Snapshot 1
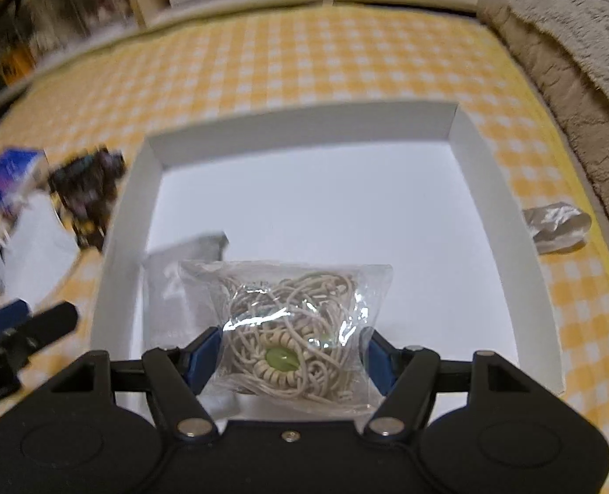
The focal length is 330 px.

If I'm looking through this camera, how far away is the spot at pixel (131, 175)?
26.2cm
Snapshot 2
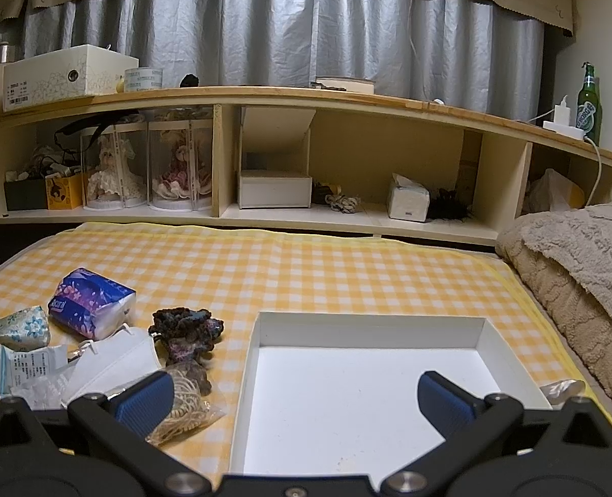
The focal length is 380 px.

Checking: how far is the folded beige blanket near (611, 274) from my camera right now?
44.2cm
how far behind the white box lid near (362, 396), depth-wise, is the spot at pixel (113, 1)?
48.8cm
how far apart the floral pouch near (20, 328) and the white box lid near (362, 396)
42.4cm
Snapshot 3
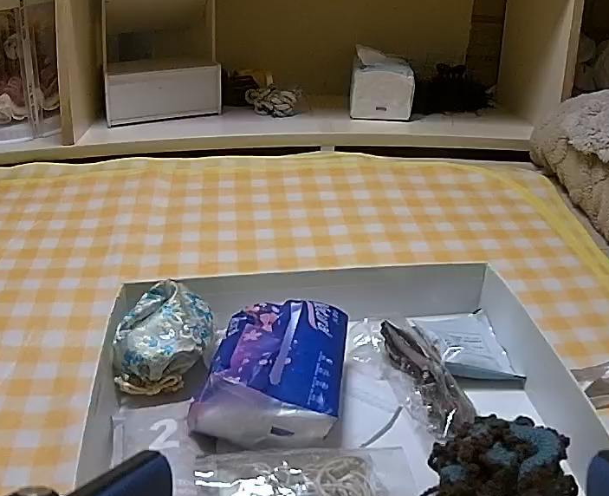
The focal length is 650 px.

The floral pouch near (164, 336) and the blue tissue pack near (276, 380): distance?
10.2cm
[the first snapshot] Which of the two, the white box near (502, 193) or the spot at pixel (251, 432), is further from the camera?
the white box near (502, 193)
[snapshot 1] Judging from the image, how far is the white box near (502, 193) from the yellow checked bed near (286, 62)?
31.5cm
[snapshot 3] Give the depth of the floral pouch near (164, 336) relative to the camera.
44.6cm
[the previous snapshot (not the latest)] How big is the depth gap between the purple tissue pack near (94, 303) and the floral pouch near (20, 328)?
7.0cm
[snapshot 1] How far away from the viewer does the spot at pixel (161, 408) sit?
6.3cm
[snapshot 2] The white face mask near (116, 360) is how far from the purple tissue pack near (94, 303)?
10.3cm
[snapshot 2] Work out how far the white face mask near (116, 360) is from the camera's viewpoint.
37.1cm
